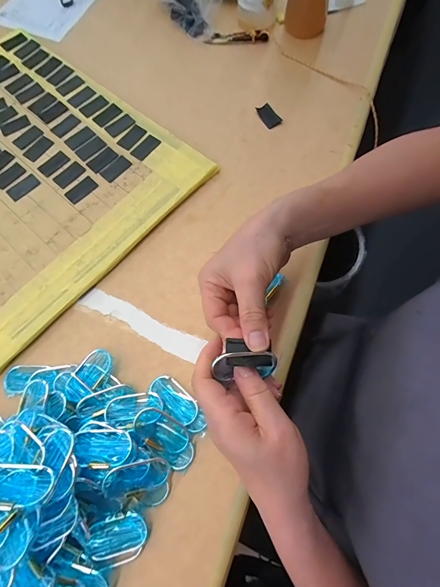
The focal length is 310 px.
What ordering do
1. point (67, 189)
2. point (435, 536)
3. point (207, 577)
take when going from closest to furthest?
point (435, 536)
point (207, 577)
point (67, 189)

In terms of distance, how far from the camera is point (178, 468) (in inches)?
11.67

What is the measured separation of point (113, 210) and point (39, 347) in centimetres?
19.1

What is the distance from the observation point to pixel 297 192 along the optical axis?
28.6 centimetres

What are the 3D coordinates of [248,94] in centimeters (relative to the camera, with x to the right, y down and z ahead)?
(4.4, -30.1, 46.2)

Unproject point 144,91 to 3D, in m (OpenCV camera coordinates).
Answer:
(-0.127, -0.340, 0.513)

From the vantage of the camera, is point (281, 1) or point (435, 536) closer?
point (435, 536)

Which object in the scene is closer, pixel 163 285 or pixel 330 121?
pixel 163 285

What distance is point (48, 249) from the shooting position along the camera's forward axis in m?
0.39

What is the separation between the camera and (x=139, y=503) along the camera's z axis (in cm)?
28.8

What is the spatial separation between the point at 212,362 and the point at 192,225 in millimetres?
201

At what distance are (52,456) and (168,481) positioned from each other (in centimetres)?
10.9

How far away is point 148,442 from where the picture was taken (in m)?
0.29

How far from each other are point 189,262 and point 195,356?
11.6 centimetres

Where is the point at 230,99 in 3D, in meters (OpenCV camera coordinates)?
(0.015, -0.294, 0.464)

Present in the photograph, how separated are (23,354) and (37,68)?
1.516 ft

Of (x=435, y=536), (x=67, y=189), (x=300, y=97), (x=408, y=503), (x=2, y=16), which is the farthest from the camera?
(x=2, y=16)

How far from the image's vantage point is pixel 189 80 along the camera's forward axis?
483mm

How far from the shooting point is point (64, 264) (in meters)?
0.38

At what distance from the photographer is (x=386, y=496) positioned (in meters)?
0.23

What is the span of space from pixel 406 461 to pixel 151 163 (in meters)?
0.43

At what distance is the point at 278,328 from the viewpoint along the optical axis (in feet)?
1.13

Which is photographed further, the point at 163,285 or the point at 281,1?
the point at 281,1
